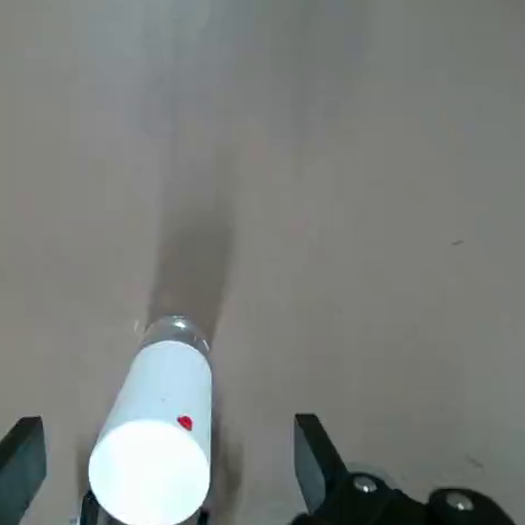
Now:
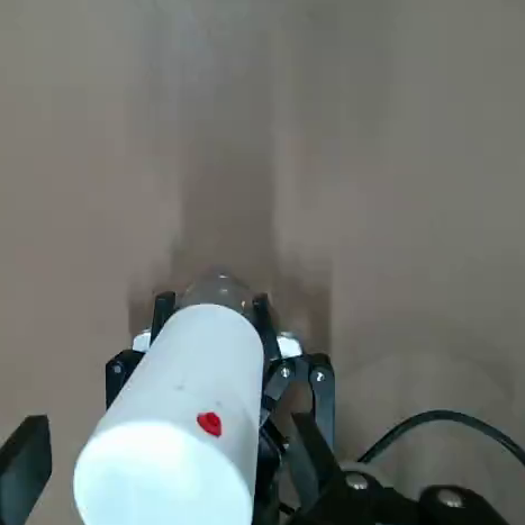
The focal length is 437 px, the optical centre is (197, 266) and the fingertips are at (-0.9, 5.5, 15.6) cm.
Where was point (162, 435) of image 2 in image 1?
[155, 429]
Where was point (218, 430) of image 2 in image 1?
[190, 426]
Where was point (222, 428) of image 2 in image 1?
[192, 426]
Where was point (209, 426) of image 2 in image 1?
[185, 424]
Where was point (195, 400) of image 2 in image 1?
[173, 408]
